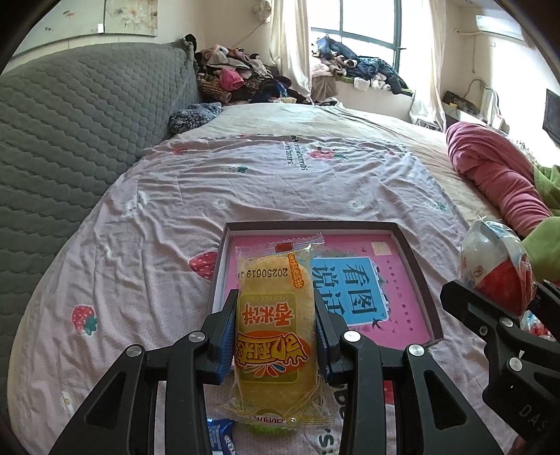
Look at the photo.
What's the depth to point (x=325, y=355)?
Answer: Approx. 7.3 centimetres.
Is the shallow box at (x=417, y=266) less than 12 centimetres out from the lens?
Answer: No.
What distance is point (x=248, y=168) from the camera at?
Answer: Approx. 52.1 centimetres.
